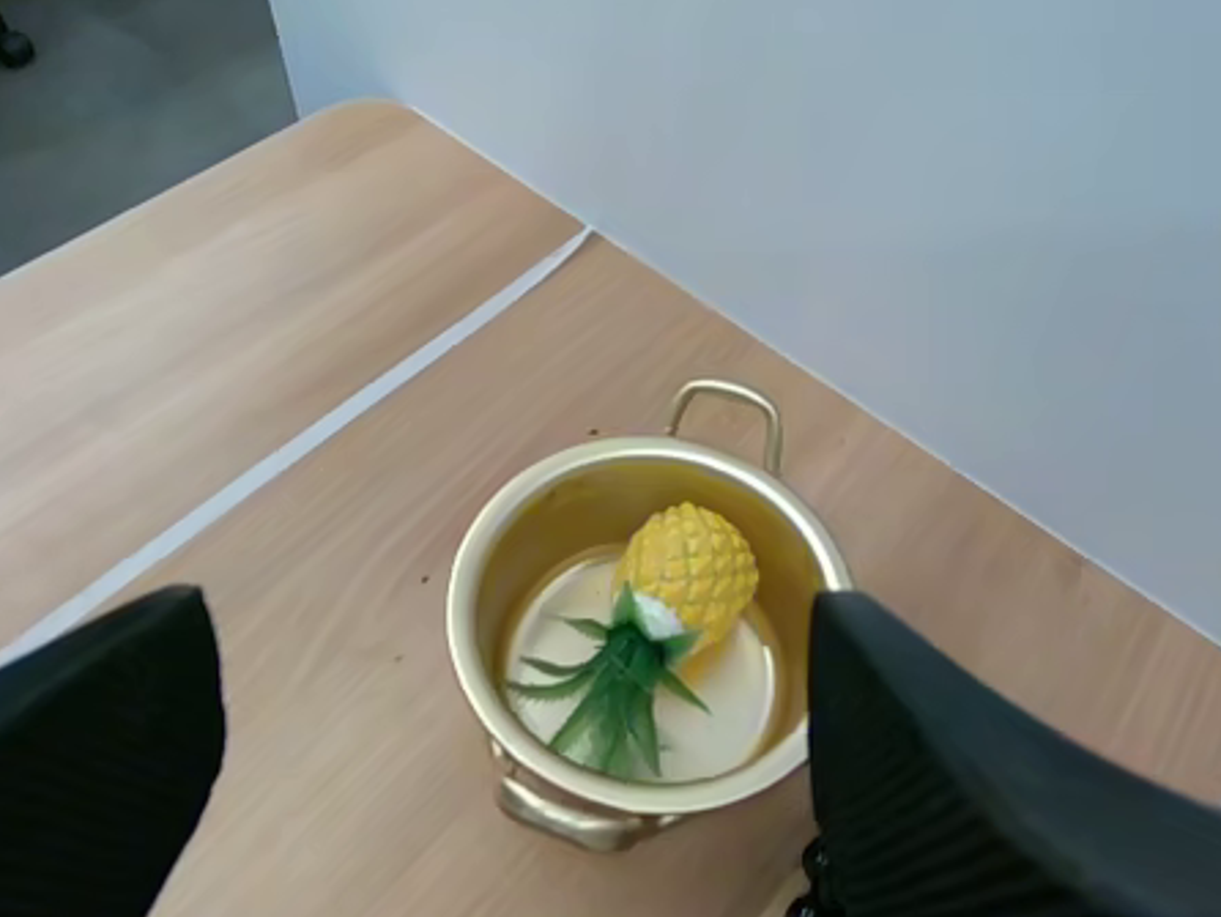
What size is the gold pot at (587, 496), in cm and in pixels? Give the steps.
Real size ≈ 16.1 cm
Opposite edges: (470, 698), (831, 541)
Size in the image = √((831 - 470)² + (698 - 541)²) = 394 px
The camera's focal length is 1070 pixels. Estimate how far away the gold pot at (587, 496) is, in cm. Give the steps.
Depth = focal length · real size / size in the image = 1070 · 16.1 / 394 = 43.7 cm
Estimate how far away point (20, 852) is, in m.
0.081
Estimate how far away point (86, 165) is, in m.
1.705
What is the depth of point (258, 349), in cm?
59.0
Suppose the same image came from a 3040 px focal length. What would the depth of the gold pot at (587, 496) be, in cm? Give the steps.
Depth = focal length · real size / size in the image = 3040 · 16.1 / 394 = 124.2 cm
